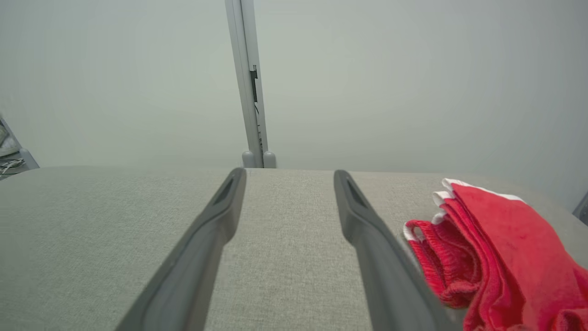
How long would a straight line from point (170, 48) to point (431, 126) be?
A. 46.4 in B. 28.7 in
B
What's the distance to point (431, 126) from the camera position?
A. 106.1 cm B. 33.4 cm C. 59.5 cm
C
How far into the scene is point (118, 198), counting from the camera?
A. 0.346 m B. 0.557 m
A
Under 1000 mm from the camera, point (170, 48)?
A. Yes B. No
A
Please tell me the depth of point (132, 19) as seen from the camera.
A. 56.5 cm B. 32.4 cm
A
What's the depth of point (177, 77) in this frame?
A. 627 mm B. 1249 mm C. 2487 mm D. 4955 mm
A
